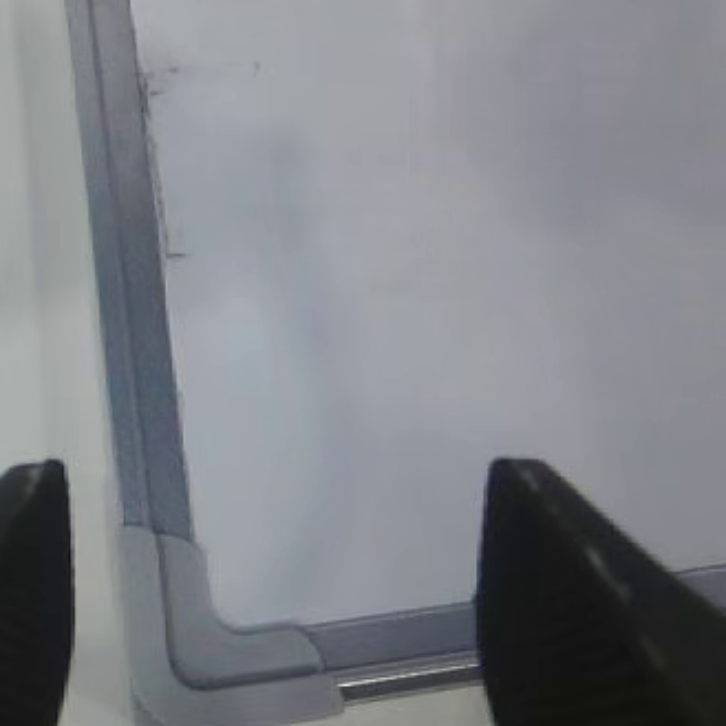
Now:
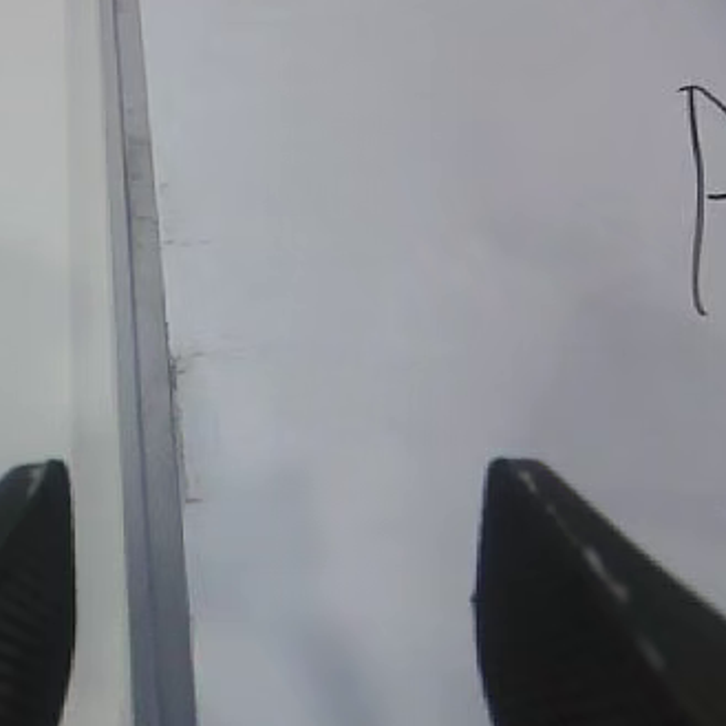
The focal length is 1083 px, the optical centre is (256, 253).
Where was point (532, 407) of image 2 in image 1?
[576, 133]
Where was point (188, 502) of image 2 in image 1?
[169, 257]
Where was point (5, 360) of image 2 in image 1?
out of view
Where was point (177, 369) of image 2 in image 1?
[149, 90]
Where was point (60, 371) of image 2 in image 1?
[5, 93]
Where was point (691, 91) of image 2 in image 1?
out of view
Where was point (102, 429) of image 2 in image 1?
[62, 167]
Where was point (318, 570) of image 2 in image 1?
[323, 335]
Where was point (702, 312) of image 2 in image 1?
out of view
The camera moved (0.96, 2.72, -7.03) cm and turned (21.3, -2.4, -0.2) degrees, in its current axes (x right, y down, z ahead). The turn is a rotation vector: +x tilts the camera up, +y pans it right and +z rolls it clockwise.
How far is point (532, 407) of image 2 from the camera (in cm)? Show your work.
In image 1: (576, 133)
Lens distortion: small
With the camera's turn undone = (576, 133) rotated by (-21.3, 2.4, 0.2) degrees = (636, 545)
Parallax in y = 545 - 407 = 138 px
Pixels from centre = 545 - 253 = 292 px
Depth = (focal length * move down - pixels from centre * move ahead) / parallax = (1083 * 2.72 - 292 * (-7.03)) / 138 = (2945.76 - (-2052.76)) / 138 = 4998.52 / 138 = 36.2 cm
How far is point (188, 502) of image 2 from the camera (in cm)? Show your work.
In image 1: (169, 257)
Lens distortion: small
With the camera's turn undone = (169, 257) rotated by (-21.3, 2.4, 0.2) degrees = (210, 679)
Parallax in y = 679 - 502 = 177 px
Pixels from centre = 679 - 253 = 426 px
Depth = (focal length * move down - pixels from centre * move ahead) / parallax = (1083 * 2.72 - 426 * (-7.03)) / 177 = (2945.76 - (-2994.78)) / 177 = 5940.54 / 177 = 33.6 cm
